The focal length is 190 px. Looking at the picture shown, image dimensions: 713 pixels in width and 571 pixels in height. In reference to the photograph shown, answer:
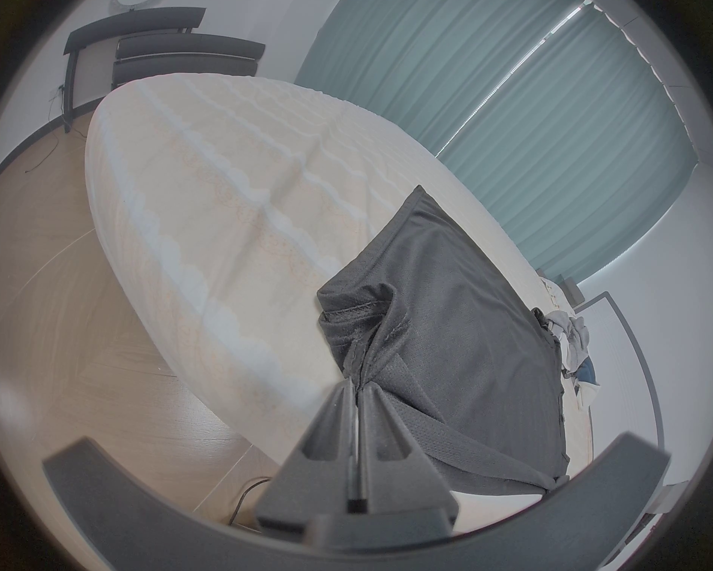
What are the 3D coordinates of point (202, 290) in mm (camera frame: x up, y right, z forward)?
(-2, -80, 85)

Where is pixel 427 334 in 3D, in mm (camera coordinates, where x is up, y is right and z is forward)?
(-39, 57, 150)

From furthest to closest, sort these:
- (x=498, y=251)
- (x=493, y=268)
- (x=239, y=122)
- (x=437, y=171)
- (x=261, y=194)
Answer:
(x=437, y=171)
(x=498, y=251)
(x=493, y=268)
(x=239, y=122)
(x=261, y=194)

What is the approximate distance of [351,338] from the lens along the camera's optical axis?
111 mm

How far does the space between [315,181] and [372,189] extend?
0.287 ft

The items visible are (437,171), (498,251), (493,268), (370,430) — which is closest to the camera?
(370,430)

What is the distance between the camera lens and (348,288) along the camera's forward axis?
12.6 centimetres

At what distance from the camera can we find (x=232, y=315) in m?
0.088

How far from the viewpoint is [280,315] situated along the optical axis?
101 millimetres

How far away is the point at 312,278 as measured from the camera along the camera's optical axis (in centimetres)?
12.2

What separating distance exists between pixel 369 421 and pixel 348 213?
16.4cm

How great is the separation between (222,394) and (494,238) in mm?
738

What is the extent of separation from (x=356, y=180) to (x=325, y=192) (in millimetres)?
72

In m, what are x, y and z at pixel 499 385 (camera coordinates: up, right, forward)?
(-0.110, 0.156, 0.169)

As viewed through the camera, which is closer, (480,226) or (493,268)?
(493,268)

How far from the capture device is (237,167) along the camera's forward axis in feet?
0.429

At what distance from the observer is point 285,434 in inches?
3.23

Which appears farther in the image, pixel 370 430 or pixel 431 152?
pixel 431 152

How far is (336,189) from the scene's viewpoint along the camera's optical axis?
18.8 centimetres

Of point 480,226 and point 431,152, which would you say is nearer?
point 480,226

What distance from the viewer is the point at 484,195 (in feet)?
4.198

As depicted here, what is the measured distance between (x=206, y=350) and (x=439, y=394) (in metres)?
0.150

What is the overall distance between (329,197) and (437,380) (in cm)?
18.2
